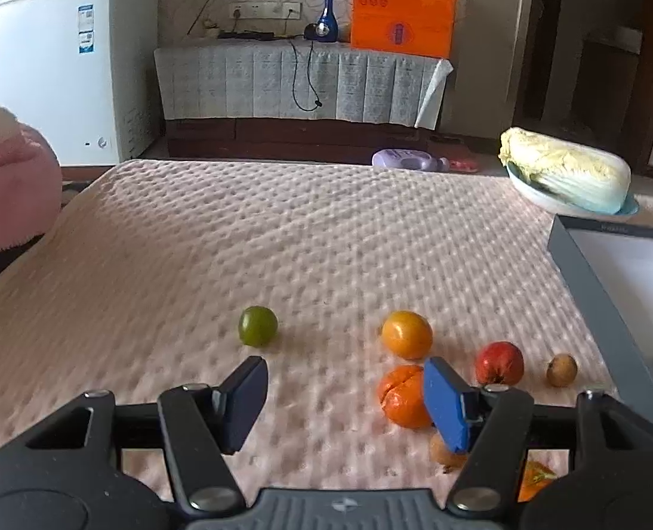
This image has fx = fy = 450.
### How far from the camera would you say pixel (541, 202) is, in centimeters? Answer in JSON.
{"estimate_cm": 52.2}

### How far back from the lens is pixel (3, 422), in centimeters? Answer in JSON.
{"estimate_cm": 22.6}

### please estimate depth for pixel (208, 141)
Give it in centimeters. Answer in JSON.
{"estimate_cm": 188.0}

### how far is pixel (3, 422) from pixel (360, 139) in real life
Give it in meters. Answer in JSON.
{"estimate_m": 1.777}

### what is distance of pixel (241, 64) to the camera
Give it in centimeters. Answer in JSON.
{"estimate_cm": 168.7}

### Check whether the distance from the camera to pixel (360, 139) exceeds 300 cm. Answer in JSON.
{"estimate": false}

